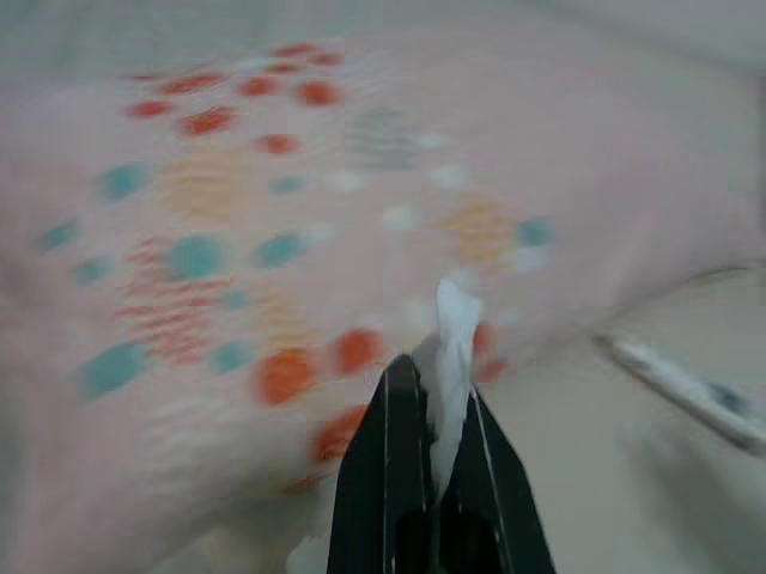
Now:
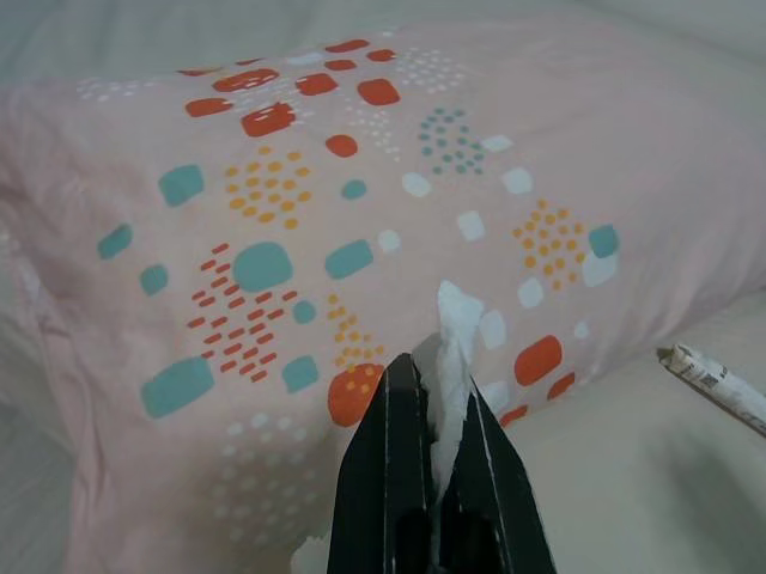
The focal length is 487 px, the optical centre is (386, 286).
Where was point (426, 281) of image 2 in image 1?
[356, 270]
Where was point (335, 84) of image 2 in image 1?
[276, 86]
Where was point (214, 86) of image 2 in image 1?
[160, 90]
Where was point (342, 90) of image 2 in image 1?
[282, 92]
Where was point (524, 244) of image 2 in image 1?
[454, 235]
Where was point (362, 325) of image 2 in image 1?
[291, 312]
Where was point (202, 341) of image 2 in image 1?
[134, 328]
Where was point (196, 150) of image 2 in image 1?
[136, 148]
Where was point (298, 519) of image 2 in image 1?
[231, 499]
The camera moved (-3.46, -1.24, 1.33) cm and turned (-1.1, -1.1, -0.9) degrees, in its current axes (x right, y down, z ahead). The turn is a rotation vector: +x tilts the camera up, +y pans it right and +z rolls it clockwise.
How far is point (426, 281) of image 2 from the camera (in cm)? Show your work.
In image 1: (356, 270)
Lens distortion: small
Corrected for the turn = (356, 270) rotated by (1.1, 1.1, 0.9) degrees = (366, 260)
Shift in x = 366 - 426 = -60 px
Pixels from centre = 366 - 386 = -20 px
Depth = (focal length × move right - pixels from centre × move ahead) / shift = (487 × (-3.46) - (-20) × 1.33) / (-60) = (-1685.02 - (-26.6)) / (-60) = -1658.42 / (-60) = 27.6 cm
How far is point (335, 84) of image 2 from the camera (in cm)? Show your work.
In image 1: (276, 86)
Lens distortion: small
Corrected for the turn = (276, 86) rotated by (1.1, 1.1, 0.9) degrees = (288, 74)
Shift in x = 288 - 335 = -47 px
Pixels from centre = 288 - 386 = -98 px
Depth = (focal length × move right - pixels from centre × move ahead) / shift = (487 × (-3.46) - (-98) × 1.33) / (-47) = (-1685.02 - (-130.34)) / (-47) = -1554.68 / (-47) = 33.1 cm
